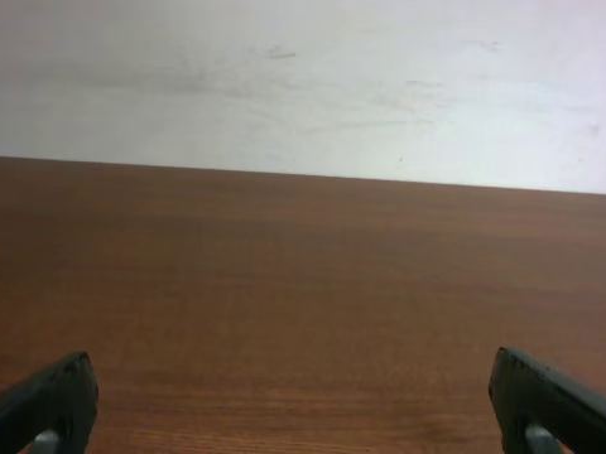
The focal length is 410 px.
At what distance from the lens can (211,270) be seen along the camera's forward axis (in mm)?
411

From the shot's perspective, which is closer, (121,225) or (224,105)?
(121,225)

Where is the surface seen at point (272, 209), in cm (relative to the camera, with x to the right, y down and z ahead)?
(-4.0, -2.2, 53.1)

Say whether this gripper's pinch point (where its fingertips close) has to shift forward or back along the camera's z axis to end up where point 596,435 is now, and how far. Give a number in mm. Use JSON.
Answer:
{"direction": "back", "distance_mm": 31}

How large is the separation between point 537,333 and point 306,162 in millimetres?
383

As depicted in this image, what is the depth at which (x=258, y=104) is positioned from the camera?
58.4cm

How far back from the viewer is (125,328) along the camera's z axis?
1.100ft

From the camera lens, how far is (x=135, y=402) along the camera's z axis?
0.907 feet

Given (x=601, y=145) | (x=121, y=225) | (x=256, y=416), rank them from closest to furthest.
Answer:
(x=256, y=416) < (x=121, y=225) < (x=601, y=145)

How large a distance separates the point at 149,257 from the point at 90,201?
0.549 ft

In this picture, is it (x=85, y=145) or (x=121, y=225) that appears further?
(x=85, y=145)

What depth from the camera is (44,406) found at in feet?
0.247

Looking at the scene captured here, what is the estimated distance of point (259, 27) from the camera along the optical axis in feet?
1.750

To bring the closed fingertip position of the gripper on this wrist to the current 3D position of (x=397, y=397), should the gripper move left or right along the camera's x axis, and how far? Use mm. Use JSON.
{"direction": "right", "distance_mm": 70}

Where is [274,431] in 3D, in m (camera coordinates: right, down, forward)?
(-0.019, 0.133, 0.264)

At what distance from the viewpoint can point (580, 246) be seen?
1.618 ft

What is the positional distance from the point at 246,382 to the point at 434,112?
1.494ft

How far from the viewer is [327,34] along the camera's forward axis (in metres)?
0.536

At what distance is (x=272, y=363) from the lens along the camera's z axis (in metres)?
0.314

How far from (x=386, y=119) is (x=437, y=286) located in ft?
0.916

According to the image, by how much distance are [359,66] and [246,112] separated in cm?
16.9

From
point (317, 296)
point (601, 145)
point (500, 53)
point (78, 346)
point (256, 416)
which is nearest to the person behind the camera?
point (256, 416)

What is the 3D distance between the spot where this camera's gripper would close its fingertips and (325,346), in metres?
0.247

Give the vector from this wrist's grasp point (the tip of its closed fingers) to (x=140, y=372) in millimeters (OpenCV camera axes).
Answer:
(-117, 73, 203)

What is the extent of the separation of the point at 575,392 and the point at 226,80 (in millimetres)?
571

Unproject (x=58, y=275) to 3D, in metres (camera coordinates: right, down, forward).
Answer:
(-0.237, 0.047, 0.391)

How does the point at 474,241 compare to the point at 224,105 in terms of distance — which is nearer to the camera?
the point at 474,241
